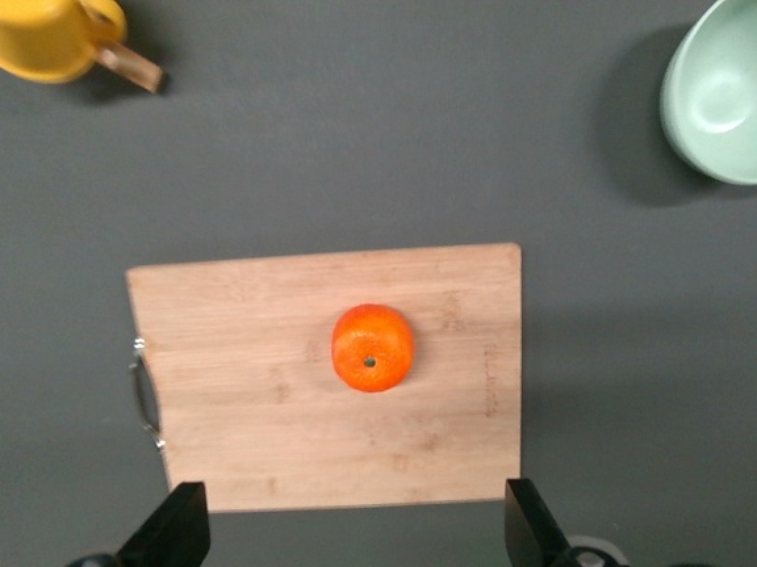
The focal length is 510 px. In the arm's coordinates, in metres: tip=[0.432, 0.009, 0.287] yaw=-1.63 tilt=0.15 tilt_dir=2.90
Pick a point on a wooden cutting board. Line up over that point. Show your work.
Wooden cutting board: pixel (262, 423)
Spot straight below the gripper: (384, 330)
Gap right in the picture ≈ -0.115 m
Gap up in the picture ≈ -0.098 m
Picture right, in the arm's axes = (cos(yaw), sin(yaw)) = (cos(-1.63), sin(-1.63)) = (-0.059, -0.998)
Picture up, in the arm's axes = (-sin(yaw), cos(yaw)) = (0.998, -0.059)
Move = gap right · picture right + gap up · picture up = -0.115 · (-0.059, -0.998) + (-0.098) · (0.998, -0.059) = (-0.091, 0.121) m
Goal = tip + move = (0.432, 0.009) + (-0.091, 0.121) = (0.341, 0.130) m
Distance to move = √((-0.091)² + 0.121²) = 0.151 m
Lined up to begin with (within 0.02 m)? 0.151 ≥ 0.02, so no
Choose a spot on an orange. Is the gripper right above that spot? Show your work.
Orange: pixel (373, 347)
Spot straight below the gripper: (384, 330)
Gap right in the picture ≈ -0.008 m
Gap up in the picture ≈ -0.012 m
Picture right, in the arm's axes = (cos(yaw), sin(yaw)) = (cos(-1.63), sin(-1.63)) = (-0.059, -0.998)
Picture up, in the arm's axes = (-sin(yaw), cos(yaw)) = (0.998, -0.059)
Move = gap right · picture right + gap up · picture up = -0.008 · (-0.059, -0.998) + (-0.012) · (0.998, -0.059) = (-0.012, 0.009) m
Goal = tip + move = (0.432, 0.009) + (-0.012, 0.009) = (0.420, 0.018) m
Distance to move = √((-0.012)² + 0.009²) = 0.015 m
Lined up (within 0.02 m)? 0.015 < 0.02, so yes
